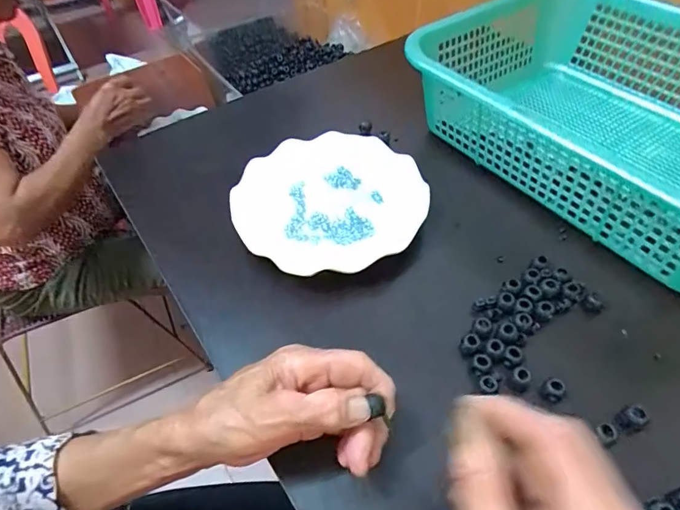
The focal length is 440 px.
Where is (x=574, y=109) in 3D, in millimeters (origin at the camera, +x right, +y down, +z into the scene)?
(302, -187, 569)

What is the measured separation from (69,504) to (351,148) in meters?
0.380

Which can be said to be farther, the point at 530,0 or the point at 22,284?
the point at 22,284

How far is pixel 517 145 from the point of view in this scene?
1.316ft

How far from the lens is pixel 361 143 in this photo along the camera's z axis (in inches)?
18.22

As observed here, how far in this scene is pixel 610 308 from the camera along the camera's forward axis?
1.168 feet

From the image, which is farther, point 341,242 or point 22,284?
point 22,284

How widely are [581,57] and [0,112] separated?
2.658ft

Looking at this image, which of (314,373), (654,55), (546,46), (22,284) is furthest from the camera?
(22,284)

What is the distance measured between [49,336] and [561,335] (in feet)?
3.574

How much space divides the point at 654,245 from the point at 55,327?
112.8 centimetres

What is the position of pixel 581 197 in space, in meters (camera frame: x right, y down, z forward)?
(0.207, -0.049, 0.378)

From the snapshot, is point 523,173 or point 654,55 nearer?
point 523,173

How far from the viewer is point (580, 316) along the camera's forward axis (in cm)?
35.4

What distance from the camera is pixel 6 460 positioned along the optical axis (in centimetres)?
30.3

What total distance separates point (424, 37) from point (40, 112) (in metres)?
0.627

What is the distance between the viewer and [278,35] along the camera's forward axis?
1032mm

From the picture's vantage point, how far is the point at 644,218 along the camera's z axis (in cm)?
33.8

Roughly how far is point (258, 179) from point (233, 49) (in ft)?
2.321

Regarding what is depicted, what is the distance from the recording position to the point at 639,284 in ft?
1.205

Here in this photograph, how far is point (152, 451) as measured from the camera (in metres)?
0.280

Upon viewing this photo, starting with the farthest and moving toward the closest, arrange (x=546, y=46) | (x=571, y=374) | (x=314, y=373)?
(x=546, y=46) > (x=571, y=374) > (x=314, y=373)

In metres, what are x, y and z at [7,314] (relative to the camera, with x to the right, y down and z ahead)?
(-0.599, 0.108, 0.789)
